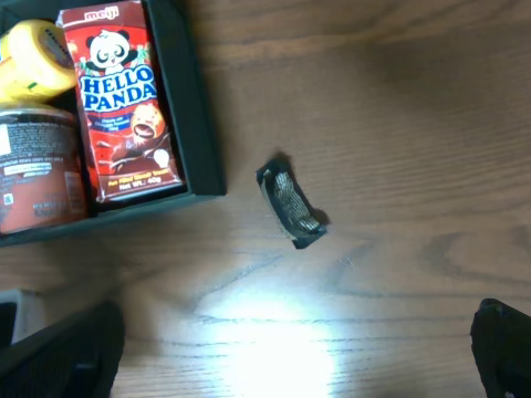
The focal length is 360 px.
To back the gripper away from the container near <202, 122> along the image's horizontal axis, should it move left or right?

Right.

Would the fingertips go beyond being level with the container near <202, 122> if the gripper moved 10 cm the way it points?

No.

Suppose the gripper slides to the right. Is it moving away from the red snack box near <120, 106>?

Yes.

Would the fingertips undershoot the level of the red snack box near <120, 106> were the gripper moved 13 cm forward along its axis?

Yes.

